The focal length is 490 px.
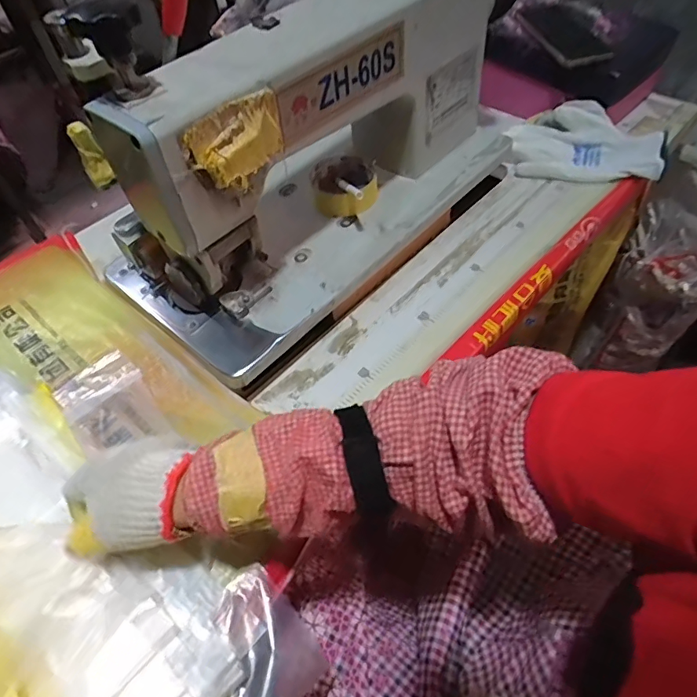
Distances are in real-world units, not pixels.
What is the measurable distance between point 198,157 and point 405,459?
0.271 metres

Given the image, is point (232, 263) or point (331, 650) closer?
point (331, 650)

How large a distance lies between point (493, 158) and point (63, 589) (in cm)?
64.6

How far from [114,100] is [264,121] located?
4.34 inches

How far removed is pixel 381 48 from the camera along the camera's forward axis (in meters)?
0.467

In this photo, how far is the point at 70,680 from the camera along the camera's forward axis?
309 mm

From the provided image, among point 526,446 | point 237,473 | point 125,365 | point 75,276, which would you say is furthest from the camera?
point 75,276

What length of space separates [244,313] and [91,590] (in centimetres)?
26.6

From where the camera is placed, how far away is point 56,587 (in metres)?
0.340

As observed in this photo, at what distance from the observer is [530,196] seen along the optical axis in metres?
0.679

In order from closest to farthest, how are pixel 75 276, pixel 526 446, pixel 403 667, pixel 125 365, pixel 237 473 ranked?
pixel 526 446, pixel 237 473, pixel 403 667, pixel 125 365, pixel 75 276

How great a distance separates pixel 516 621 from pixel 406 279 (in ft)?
1.193

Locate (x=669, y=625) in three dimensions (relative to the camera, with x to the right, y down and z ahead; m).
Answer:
(0.146, 0.126, 0.225)

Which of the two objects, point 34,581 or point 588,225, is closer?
point 34,581

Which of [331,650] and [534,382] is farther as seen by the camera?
[331,650]

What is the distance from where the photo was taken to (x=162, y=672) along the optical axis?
31.9 centimetres

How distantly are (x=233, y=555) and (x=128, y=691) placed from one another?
10.4cm

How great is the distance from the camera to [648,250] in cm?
84.1

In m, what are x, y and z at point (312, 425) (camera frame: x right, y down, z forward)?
(-0.023, 0.050, 0.321)

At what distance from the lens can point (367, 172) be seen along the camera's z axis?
608 mm

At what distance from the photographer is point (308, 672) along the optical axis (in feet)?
1.460

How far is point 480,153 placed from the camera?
0.647 meters

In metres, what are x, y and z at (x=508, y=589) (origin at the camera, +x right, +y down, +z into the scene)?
(0.155, 0.234, 0.480)
